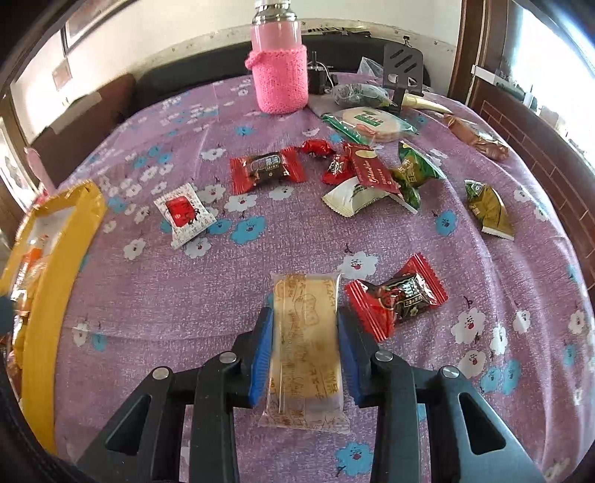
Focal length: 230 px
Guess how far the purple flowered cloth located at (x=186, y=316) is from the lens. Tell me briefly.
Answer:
About 12.8 cm from the camera.
